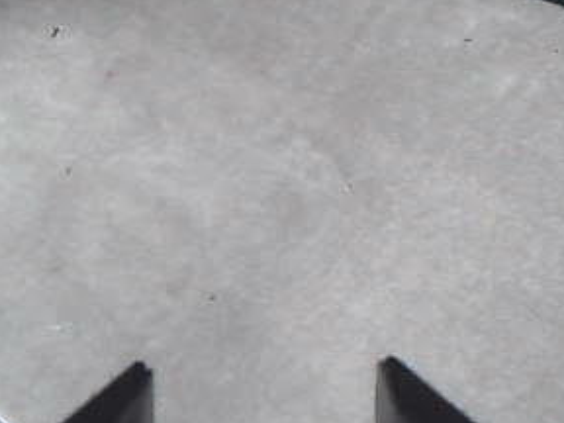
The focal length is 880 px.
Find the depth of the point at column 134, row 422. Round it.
That's 11 centimeters.
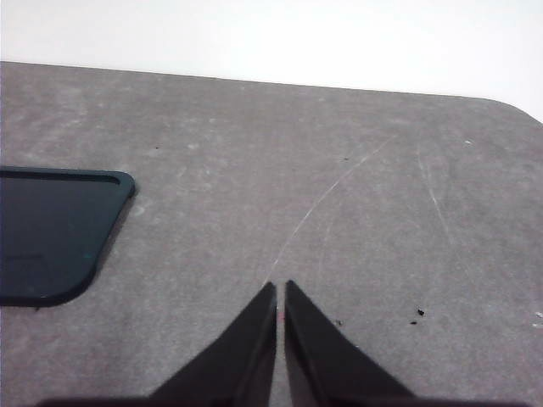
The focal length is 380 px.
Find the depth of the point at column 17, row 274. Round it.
That's 26 centimeters.
